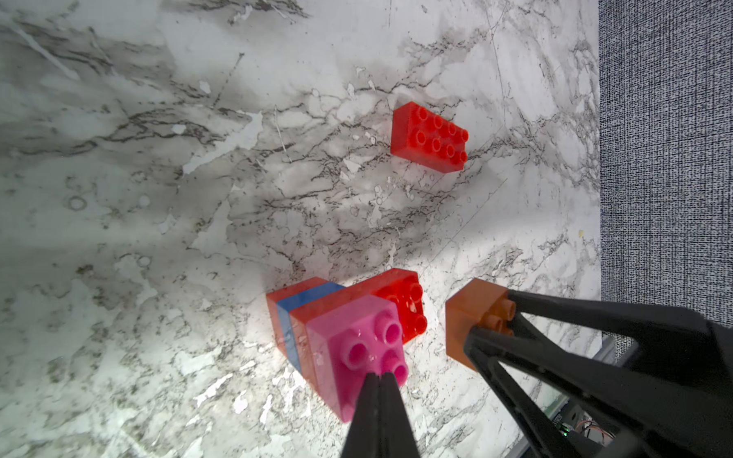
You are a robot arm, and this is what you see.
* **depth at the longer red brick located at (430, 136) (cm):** 19.1
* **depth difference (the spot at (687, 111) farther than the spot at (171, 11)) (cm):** 31.2
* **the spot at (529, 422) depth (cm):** 10.3
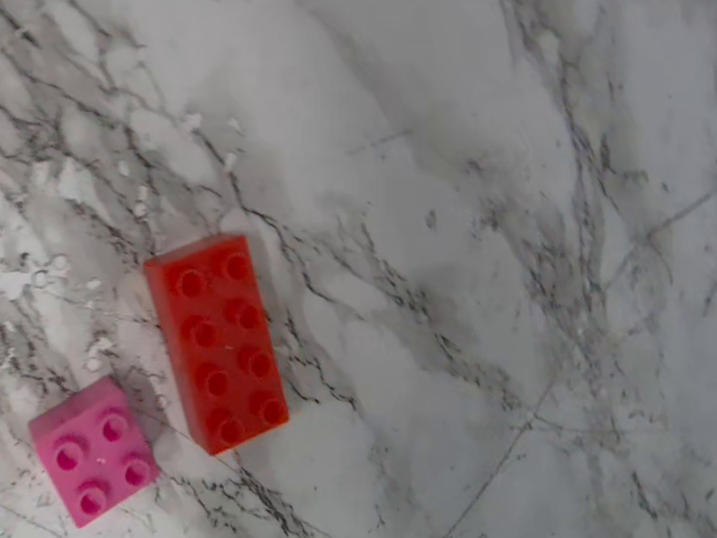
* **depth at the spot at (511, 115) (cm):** 29.1
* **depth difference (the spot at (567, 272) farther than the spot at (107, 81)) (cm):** 12.9
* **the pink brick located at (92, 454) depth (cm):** 17.6
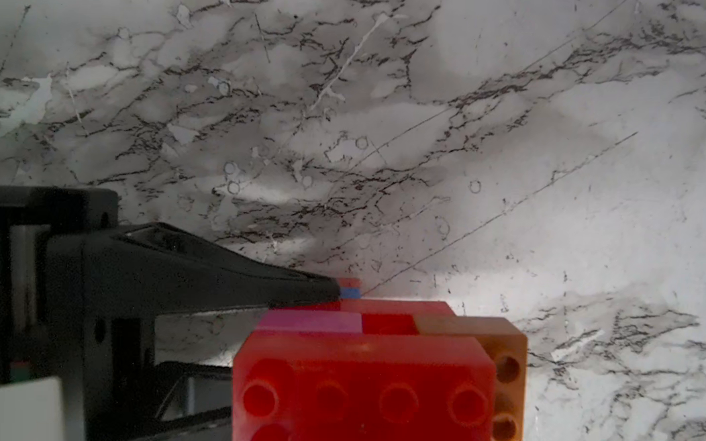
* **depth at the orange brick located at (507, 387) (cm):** 12.5
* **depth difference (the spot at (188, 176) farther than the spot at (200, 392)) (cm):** 3.7
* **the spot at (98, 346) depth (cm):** 13.2
